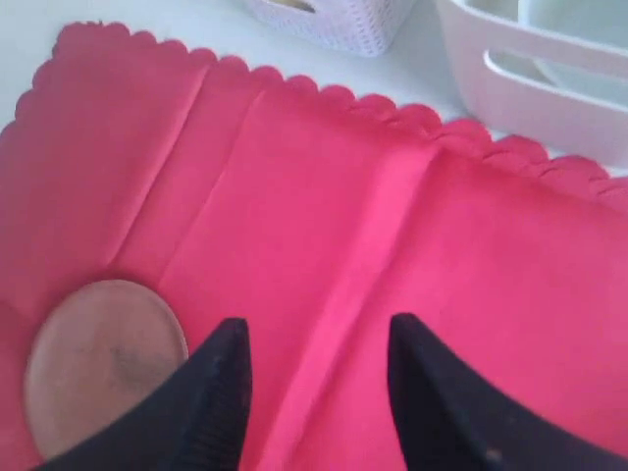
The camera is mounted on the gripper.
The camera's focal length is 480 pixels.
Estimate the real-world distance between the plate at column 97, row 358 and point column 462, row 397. About 14.4 in apart.
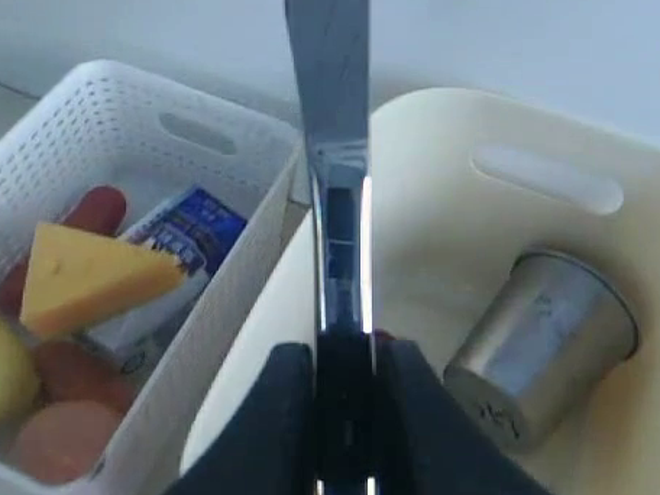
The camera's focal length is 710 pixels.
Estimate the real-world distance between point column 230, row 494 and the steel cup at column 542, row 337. About 11.8 in apart.
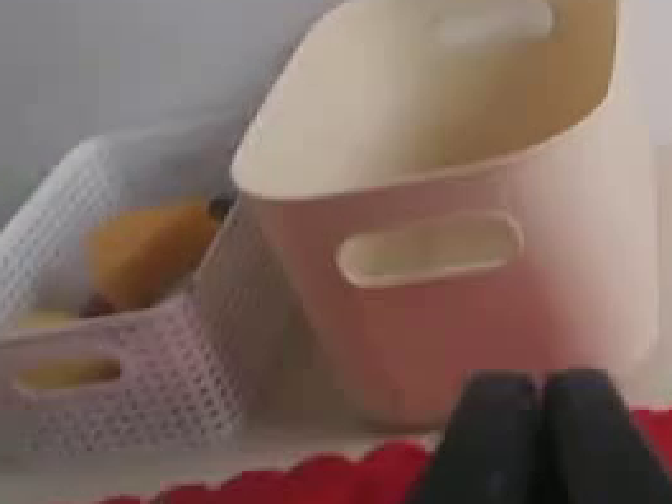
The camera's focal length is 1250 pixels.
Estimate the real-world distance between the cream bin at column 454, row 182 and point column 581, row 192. About 2.2 in apart.
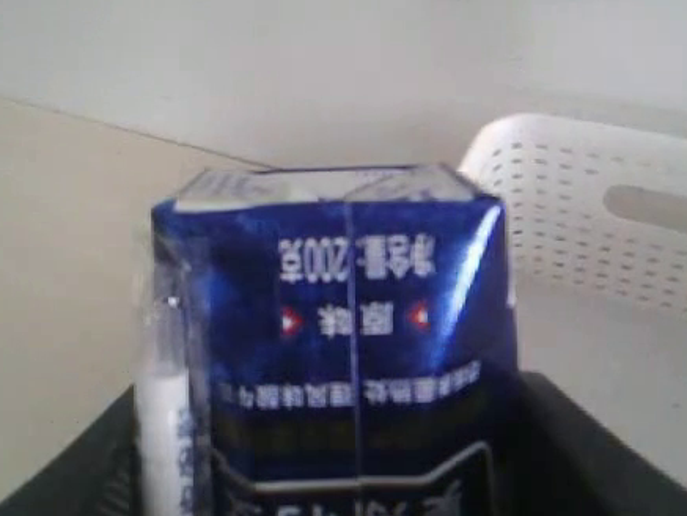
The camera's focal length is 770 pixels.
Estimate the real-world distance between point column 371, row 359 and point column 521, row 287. About 10.5 in apart.
